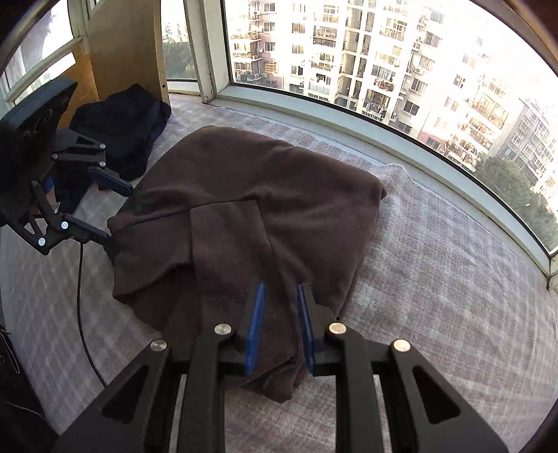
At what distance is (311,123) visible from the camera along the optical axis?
1.272ft

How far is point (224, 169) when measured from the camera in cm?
22.0

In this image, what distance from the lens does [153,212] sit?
0.200 metres

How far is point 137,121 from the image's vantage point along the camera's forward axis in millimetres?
315

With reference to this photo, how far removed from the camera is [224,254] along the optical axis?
0.583ft

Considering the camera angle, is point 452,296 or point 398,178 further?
point 398,178

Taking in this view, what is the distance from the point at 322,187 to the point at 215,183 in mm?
109

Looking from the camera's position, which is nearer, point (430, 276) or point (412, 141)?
point (430, 276)

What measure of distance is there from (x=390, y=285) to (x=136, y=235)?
0.949 feet

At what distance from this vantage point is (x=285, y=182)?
8.31 inches

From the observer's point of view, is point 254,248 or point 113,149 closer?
point 254,248

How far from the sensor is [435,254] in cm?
24.1

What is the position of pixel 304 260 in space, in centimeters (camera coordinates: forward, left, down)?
(17.7, -2.1, 2.4)

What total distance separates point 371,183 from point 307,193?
0.070 meters

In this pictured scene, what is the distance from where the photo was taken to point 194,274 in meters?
0.178

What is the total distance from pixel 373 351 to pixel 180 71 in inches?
28.10

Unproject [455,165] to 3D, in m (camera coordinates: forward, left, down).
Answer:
(0.326, -0.380, -0.143)
